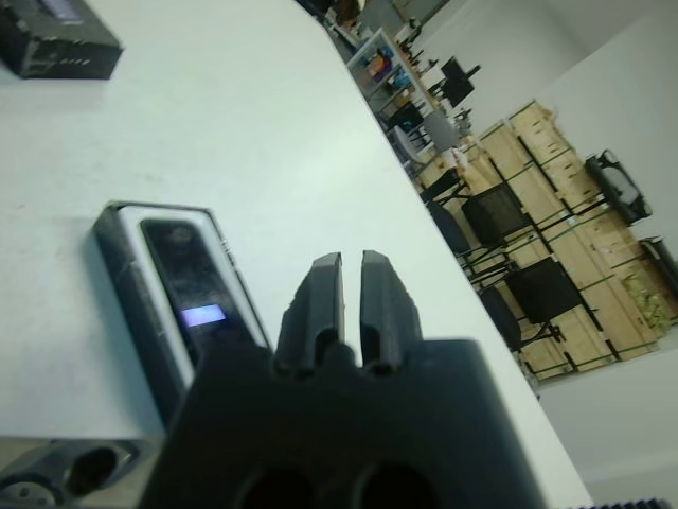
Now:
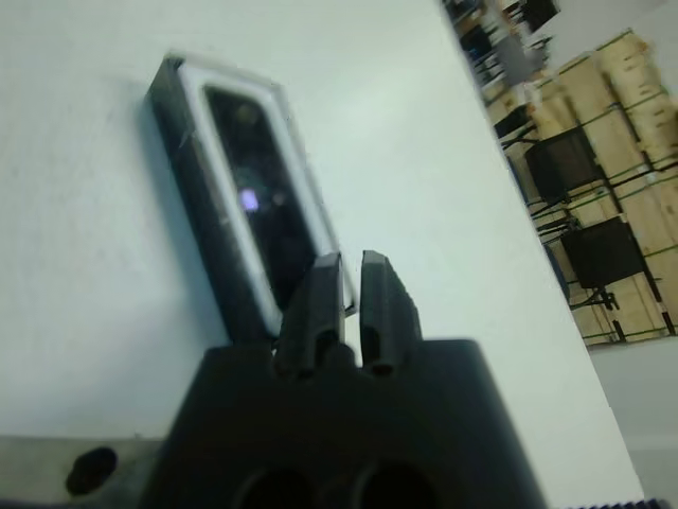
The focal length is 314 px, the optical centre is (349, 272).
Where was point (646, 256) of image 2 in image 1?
[581, 289]
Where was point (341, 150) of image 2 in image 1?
[274, 242]
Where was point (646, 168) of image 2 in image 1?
[567, 213]
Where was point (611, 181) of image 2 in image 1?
[539, 226]
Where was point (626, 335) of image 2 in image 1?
[578, 365]
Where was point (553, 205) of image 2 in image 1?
[492, 250]
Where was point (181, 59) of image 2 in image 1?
[121, 205]
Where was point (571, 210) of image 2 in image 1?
[509, 253]
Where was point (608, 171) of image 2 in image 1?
[535, 217]
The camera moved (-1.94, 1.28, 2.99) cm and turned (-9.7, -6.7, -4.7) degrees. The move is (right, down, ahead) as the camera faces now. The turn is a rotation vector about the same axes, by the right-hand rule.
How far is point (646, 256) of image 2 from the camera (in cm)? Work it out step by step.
Match in image 1: (581, 289)
Lens distortion: small
With the camera's turn undone = (581, 289) rotated by (9.7, 6.7, 4.7) degrees = (643, 257)
Disparity in x = 643 - 646 = -3 px, too small to triangulate
Estimated depth ≈ 201.4 cm
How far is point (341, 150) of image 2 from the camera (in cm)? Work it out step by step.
Match in image 1: (274, 242)
Lens distortion: small
With the camera's turn undone = (274, 242) rotated by (9.7, 6.7, 4.7) degrees = (315, 183)
Disparity in y = 183 - 150 = 33 px
Pixels from centre = 183 - 272 = -89 px
Depth = (focal length * move down - pixels from centre * move ahead) / disparity = (314 * 1.28 - (-89) * 2.99) / 33 = (401.92 - (-266.11)) / 33 = 668.03 / 33 = 20.2 cm
